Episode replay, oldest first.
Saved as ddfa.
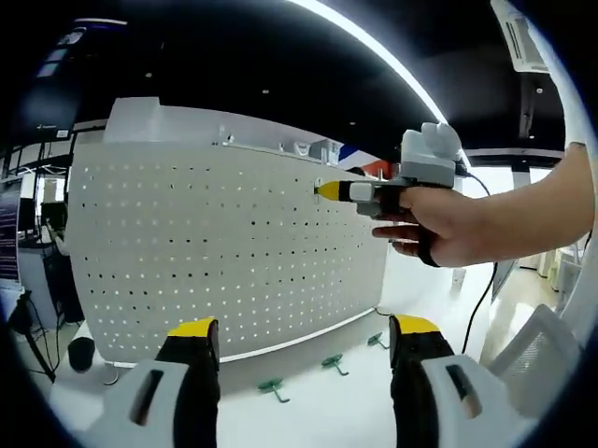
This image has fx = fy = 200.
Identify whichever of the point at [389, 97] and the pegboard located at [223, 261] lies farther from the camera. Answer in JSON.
{"value": "point at [389, 97]"}

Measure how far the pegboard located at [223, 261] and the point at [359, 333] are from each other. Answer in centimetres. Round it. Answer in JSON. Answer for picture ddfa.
{"value_cm": 35}

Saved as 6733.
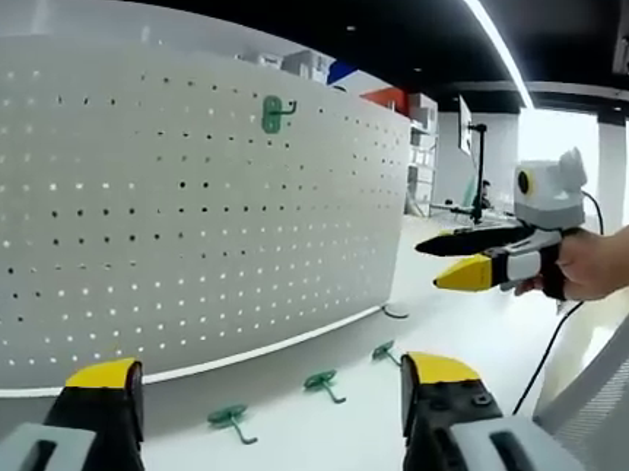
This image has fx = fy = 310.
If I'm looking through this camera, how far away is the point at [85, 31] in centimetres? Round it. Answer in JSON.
{"value_cm": 162}

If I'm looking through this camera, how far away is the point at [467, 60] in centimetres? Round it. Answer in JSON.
{"value_cm": 341}

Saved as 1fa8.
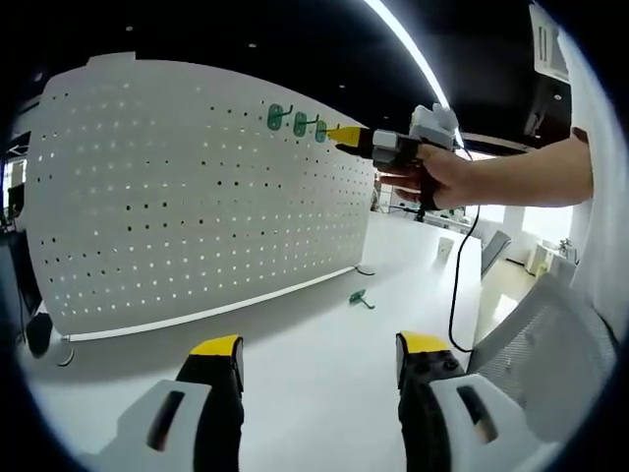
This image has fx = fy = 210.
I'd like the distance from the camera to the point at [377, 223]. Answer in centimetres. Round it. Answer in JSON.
{"value_cm": 143}

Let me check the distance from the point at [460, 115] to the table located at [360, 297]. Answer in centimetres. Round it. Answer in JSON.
{"value_cm": 452}

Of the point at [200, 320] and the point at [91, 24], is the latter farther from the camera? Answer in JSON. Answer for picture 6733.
{"value": true}

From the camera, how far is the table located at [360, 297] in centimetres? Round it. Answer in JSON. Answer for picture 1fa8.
{"value_cm": 41}

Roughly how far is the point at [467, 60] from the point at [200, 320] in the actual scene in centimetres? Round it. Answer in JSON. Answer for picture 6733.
{"value_cm": 458}

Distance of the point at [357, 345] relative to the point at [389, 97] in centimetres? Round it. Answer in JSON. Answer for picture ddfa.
{"value_cm": 311}

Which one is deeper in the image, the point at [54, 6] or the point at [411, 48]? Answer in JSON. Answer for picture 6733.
{"value": "point at [411, 48]"}

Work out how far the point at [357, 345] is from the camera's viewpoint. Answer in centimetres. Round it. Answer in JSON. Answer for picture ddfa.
{"value_cm": 36}

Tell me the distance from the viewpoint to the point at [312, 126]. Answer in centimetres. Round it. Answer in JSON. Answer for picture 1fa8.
{"value_cm": 33}

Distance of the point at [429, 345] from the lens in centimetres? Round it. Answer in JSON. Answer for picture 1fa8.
{"value_cm": 9}

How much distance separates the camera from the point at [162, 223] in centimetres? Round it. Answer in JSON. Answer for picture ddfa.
{"value_cm": 23}

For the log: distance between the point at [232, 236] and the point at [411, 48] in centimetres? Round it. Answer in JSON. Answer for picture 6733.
{"value_cm": 399}

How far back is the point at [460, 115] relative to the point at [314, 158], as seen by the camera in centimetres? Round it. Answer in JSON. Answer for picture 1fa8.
{"value_cm": 249}

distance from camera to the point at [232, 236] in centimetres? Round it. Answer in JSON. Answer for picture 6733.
{"value_cm": 34}

